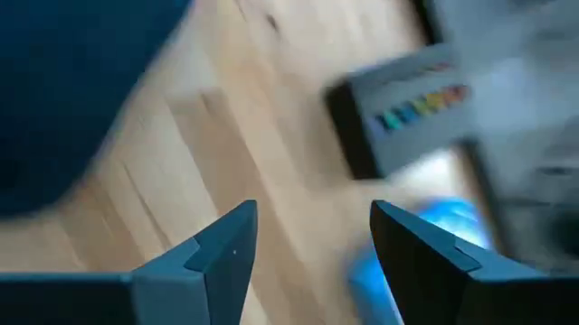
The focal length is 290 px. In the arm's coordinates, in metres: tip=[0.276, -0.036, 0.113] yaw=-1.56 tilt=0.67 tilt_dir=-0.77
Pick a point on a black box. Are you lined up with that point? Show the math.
Black box: at (397, 117)
Where the gripper would land if lowered straight down: (221, 202)
Error right in the picture ~ 0.153 m
Error up in the picture ~ 0.076 m
Picture right, in the arm's axes = (cos(yaw), sin(yaw)) = (cos(-1.56), sin(-1.56)) = (0.011, -1.000)
Picture up, in the arm's axes = (-sin(yaw), cos(yaw)) = (1.000, 0.011)
Move = error right * picture right + error up * picture up = 0.153 * (0.011, -1.000) + 0.076 * (1.000, 0.011) = (0.078, -0.152) m
Goal = tip + move = (0.276, -0.036) + (0.078, -0.152) = (0.354, -0.188) m
Length of the move = sqrt(0.078**2 + (-0.152)**2) = 0.171 m
Lined up (within 0.02 m)? 0.171 >= 0.02, so no
